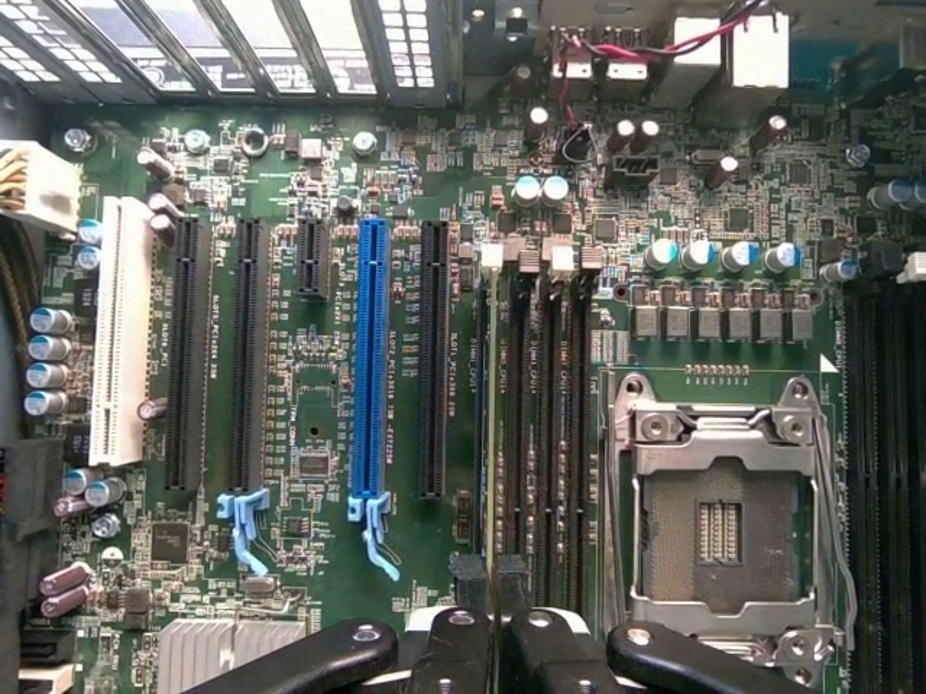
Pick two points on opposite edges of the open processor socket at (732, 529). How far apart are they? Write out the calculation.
True span ≈ 7.6 cm
Edge pixels: (611, 526), (833, 532)
Apparent span = sqrt((833 - 611)^2 + (532 - 526)^2) = 222 px
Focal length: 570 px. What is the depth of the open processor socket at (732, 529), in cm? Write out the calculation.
Distance = focal length * true span / apparent span = 570 * 7.6 / 222 = 19.5 cm
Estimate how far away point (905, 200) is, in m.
0.190
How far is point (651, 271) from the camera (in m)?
0.195
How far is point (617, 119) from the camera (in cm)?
19.7
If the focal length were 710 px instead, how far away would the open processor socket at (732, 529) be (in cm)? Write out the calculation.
Distance = focal length * true span / apparent span = 710 * 7.6 / 222 = 24.3 cm
